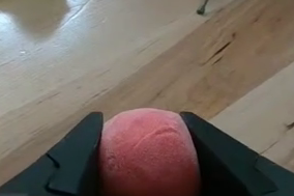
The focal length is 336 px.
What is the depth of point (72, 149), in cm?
7.7
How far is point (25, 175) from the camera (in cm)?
6.5
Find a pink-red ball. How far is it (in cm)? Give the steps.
Pixel: (147, 167)
Endpoints: (100, 176), (196, 162)
Size in the image = √((196 − 100)² + (176 − 162)²) = 97 px
Actual size ≈ 2.4 cm
Depth = focal length × actual size ÷ size in the image = 336 × 2.4 ÷ 97 = 8.3 cm
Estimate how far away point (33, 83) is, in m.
0.13
